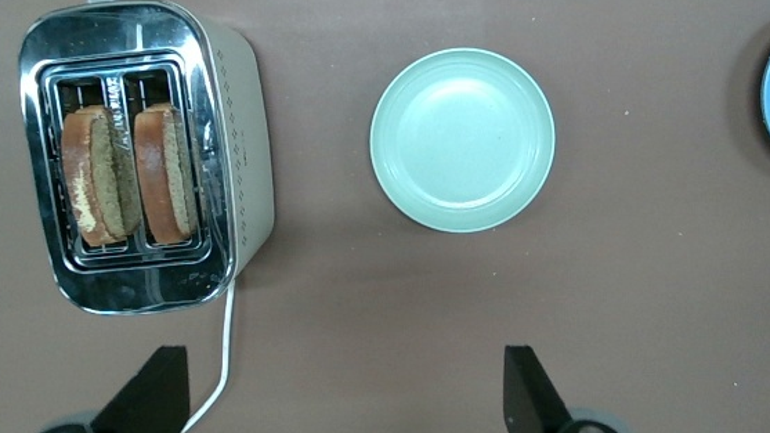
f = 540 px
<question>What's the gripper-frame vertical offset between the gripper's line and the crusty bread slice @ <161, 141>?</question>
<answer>Up 5.2cm</answer>
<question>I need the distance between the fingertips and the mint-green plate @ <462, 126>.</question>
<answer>44.5cm</answer>
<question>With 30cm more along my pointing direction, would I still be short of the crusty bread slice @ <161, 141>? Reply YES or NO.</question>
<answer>NO</answer>
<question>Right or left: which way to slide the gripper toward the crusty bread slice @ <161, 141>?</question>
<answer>Left</answer>
